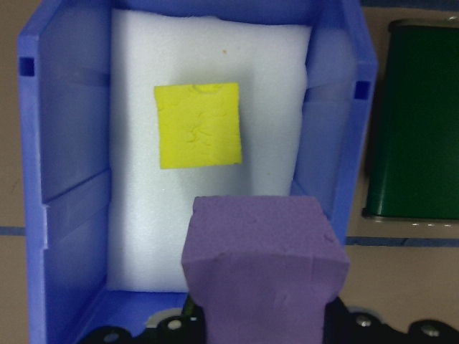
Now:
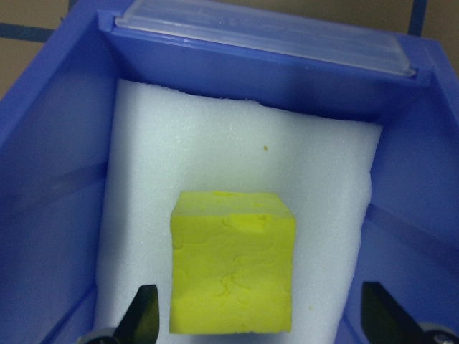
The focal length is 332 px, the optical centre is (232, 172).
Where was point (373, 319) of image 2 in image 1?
on the gripper
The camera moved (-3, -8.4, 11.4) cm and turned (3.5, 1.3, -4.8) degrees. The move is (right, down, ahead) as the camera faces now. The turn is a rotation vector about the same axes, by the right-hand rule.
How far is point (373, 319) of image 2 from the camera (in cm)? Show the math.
Same point in image 1: it moves with the camera, so can't triangulate
Depth by eye ≈ 11.9 cm
